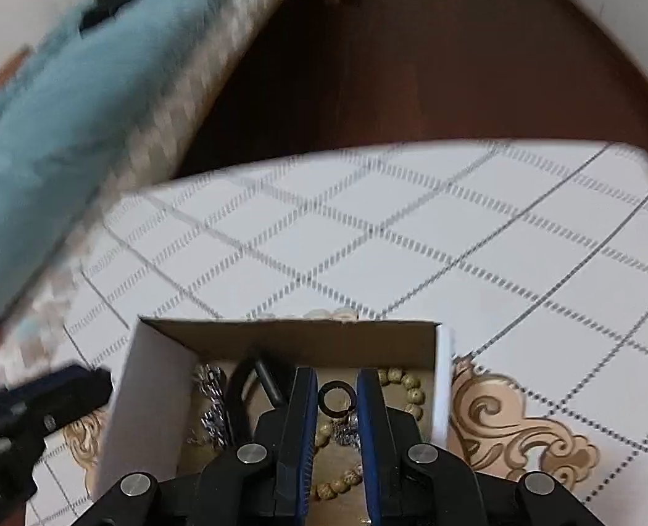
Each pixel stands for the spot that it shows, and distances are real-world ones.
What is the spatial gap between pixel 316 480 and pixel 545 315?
0.167 m

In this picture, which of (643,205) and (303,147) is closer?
(643,205)

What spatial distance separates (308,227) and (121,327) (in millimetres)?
190

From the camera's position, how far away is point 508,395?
18.5 cm

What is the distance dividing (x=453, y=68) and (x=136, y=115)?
975 mm

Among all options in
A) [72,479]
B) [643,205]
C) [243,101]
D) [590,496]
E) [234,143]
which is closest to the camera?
[590,496]

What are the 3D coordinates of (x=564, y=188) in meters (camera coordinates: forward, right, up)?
(0.238, 0.177, 0.058)

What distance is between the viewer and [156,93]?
48.7 cm

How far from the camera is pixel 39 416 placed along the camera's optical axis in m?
0.099

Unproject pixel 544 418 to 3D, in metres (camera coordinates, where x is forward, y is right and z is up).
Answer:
(0.171, 0.121, -0.084)

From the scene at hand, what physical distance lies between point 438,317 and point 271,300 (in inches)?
4.55

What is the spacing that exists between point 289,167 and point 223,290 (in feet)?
0.412

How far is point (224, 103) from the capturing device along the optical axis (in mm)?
1316

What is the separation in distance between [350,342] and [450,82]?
3.505 ft

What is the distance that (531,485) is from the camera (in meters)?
0.059

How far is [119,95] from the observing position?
1.326 feet

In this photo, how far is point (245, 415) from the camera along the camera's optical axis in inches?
8.81

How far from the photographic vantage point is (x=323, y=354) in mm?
202

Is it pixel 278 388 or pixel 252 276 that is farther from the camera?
pixel 252 276

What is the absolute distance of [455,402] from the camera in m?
0.194

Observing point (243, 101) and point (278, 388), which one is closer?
point (278, 388)

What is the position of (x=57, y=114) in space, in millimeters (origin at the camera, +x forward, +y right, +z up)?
(352, -322, 184)

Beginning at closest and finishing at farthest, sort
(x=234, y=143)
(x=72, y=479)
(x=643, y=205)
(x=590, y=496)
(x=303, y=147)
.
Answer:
(x=590, y=496) → (x=643, y=205) → (x=72, y=479) → (x=303, y=147) → (x=234, y=143)
